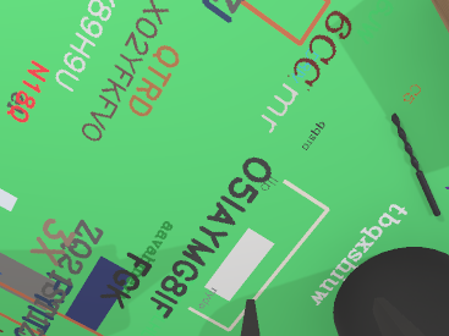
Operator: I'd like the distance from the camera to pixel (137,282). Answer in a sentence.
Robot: From where the picture was taken, pixel (137,282) is about 22.4cm away.
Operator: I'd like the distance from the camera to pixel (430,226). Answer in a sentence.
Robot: From where the picture was taken, pixel (430,226) is about 20.9cm away.
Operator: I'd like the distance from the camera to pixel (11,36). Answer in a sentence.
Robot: From where the picture was taken, pixel (11,36) is about 19.0cm away.
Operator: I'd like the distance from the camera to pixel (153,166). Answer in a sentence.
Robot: From where the picture was taken, pixel (153,166) is about 20.5cm away.
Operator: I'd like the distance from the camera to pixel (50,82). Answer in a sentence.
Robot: From where the picture was taken, pixel (50,82) is about 19.5cm away.
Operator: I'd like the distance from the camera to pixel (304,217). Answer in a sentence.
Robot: From where the picture was taken, pixel (304,217) is about 21.0cm away.
